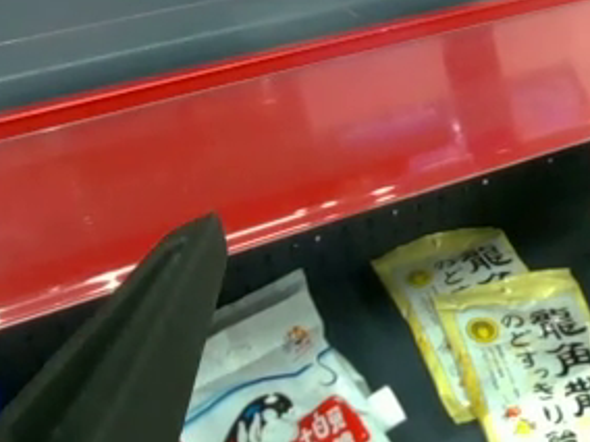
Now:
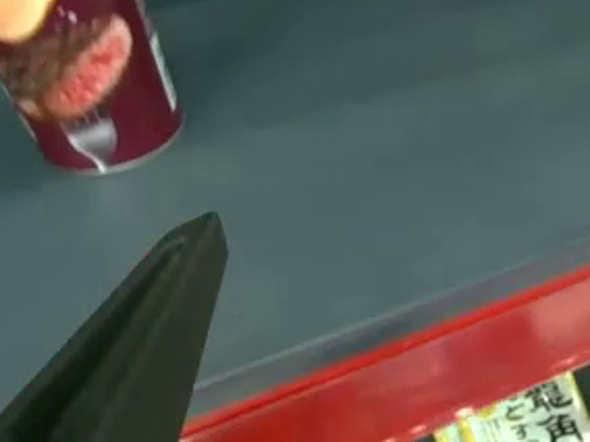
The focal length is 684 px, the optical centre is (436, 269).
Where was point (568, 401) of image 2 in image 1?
[581, 329]
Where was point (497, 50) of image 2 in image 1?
out of view
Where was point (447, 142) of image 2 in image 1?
out of view
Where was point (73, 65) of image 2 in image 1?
out of view
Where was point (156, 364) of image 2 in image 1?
on the gripper
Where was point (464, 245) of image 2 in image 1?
out of view
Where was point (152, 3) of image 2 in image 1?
out of view
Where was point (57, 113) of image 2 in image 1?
out of view
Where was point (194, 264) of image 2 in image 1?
on the gripper
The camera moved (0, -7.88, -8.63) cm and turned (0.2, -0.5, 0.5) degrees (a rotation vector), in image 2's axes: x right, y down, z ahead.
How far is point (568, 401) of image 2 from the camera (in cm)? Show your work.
Same point in image 1: (581, 329)
Lens distortion: small
With the camera's turn undone = (581, 329) rotated by (-0.2, 0.5, -0.5) degrees = (588, 330)
Shift in y = 330 − 401 = -71 px
Pixels from centre = 330 − 269 = 61 px
Depth = (focal length × move down − pixels from centre × move ahead) / shift = (684 × (-7.88) − 61 × (-8.63)) / (-71) = (-5389.92 − (-526.43)) / (-71) = -4863.49 / (-71) = 68.5 cm
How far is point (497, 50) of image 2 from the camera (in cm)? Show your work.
Same point in image 1: out of view, so can't triangulate
Depth by eye ≈ 37.4 cm
